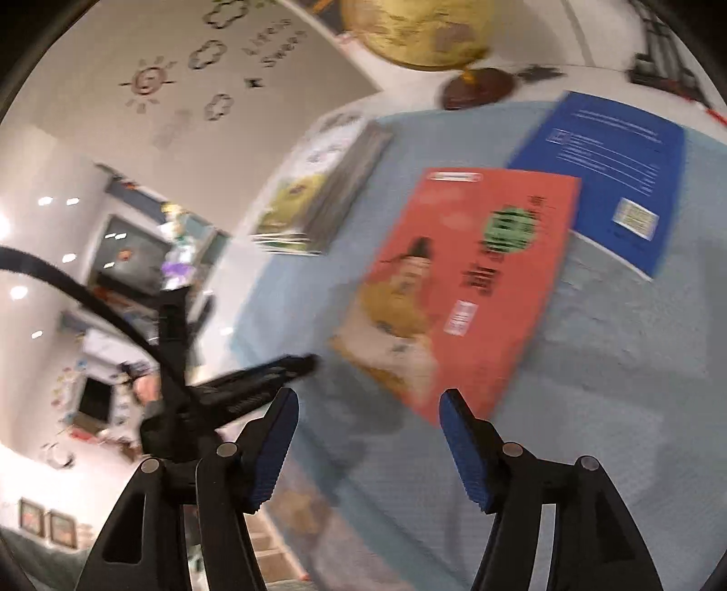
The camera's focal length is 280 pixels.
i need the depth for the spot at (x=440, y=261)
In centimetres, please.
22.7
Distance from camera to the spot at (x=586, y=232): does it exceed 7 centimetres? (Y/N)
Y
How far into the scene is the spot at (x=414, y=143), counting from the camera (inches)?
12.5
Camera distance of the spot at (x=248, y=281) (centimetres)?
48.4
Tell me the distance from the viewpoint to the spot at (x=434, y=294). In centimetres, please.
22.0
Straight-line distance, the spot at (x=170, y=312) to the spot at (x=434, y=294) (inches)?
7.9
